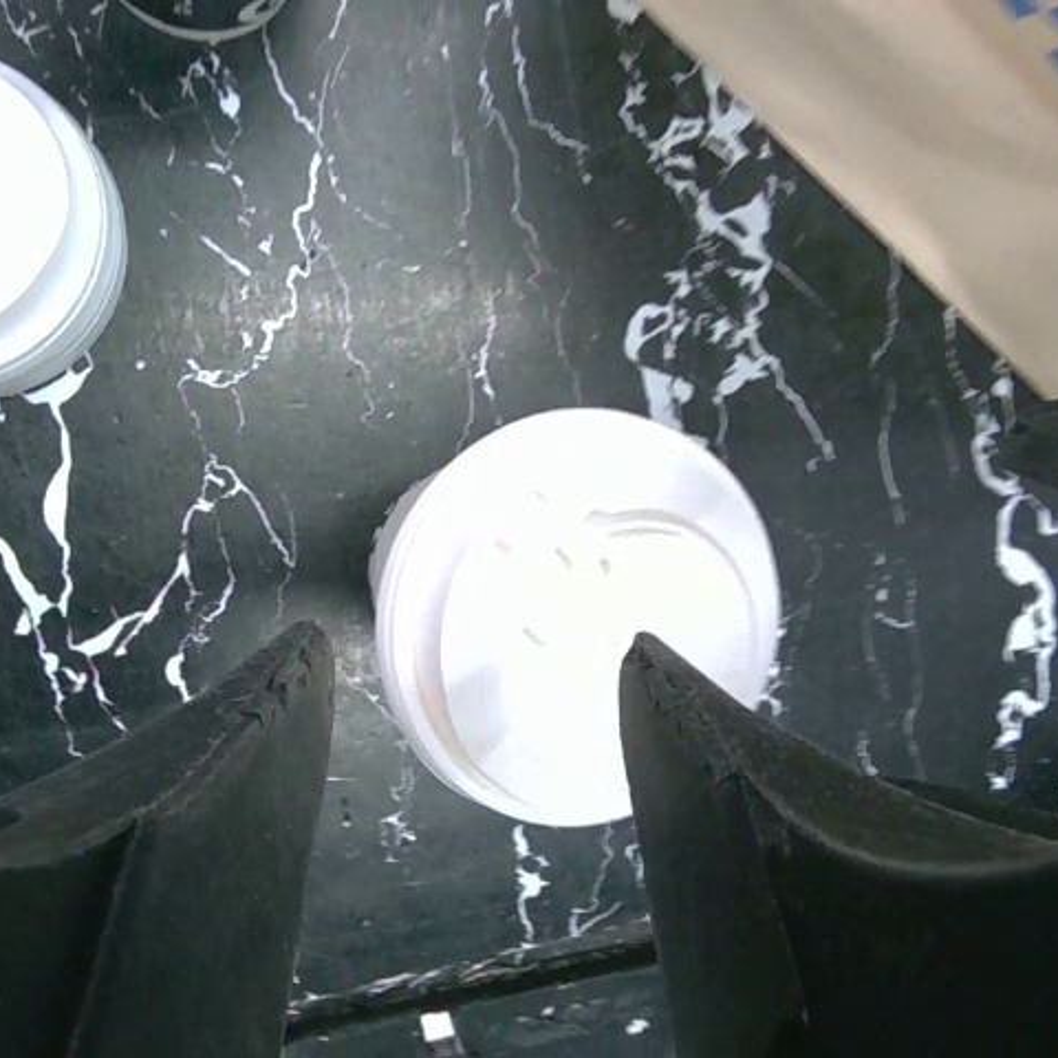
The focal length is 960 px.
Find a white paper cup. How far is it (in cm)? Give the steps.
Pixel: (578, 541)
Edge pixels: (410, 744), (728, 474)
Size in the image = √((728 - 410)² + (744 - 474)²) = 417 px
Actual size ≈ 8.9 cm
Distance from the camera = focal length · actual size / size in the image = 960 · 8.9 / 417 = 20.5 cm
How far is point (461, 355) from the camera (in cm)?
30.6
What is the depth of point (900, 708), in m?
0.362
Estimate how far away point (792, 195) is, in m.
0.332
